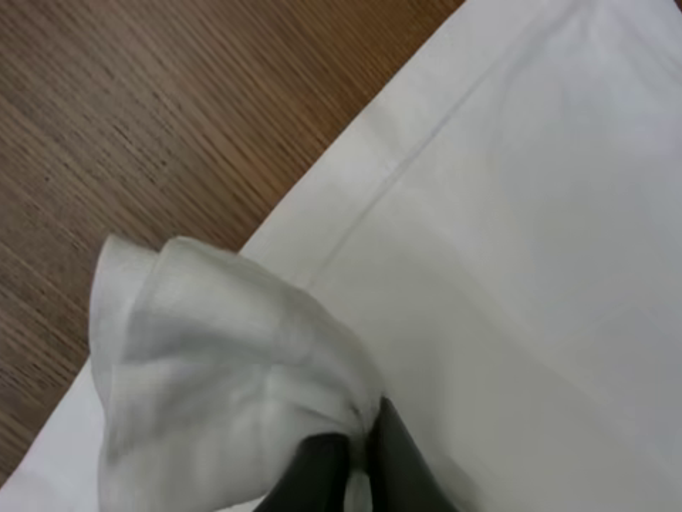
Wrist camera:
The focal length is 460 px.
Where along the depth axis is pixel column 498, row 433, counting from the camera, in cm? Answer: 17.6 centimetres
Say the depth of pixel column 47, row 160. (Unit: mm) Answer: 148 millimetres
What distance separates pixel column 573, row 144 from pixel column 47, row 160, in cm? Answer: 19.6 centimetres
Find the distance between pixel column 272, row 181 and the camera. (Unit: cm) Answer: 16.3 centimetres
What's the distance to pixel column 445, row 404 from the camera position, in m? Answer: 0.172 metres
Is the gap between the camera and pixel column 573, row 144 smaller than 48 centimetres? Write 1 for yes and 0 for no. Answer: 1
